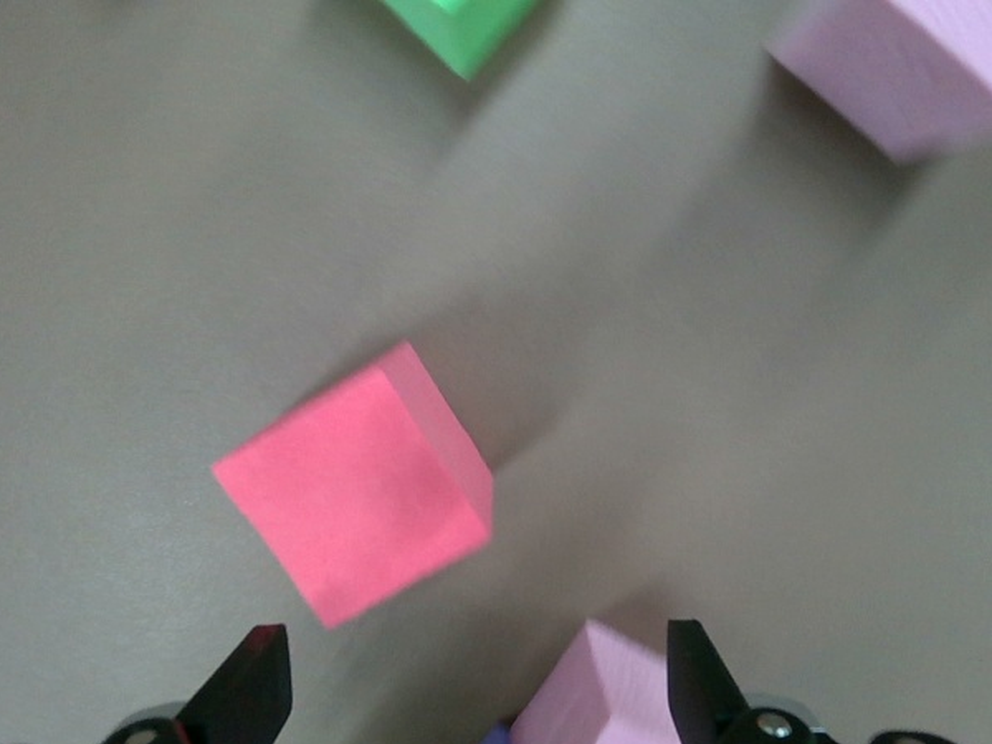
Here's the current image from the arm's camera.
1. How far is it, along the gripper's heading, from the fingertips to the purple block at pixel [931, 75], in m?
Around 0.026 m forward.
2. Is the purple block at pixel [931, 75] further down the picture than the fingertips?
No.
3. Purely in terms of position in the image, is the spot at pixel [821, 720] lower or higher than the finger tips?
In the image, the spot at pixel [821, 720] appears lower than the finger tips.
